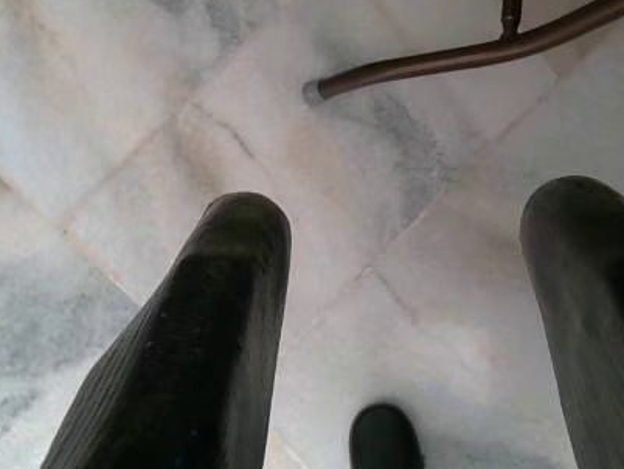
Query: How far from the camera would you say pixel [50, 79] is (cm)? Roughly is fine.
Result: 72 centimeters
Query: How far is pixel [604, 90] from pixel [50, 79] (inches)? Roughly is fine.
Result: 24 inches
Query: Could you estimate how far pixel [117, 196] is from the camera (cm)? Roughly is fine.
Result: 70 centimeters
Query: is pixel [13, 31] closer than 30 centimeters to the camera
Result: no
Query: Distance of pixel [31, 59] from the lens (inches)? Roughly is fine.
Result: 29 inches
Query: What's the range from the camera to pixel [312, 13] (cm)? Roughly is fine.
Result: 71 centimeters
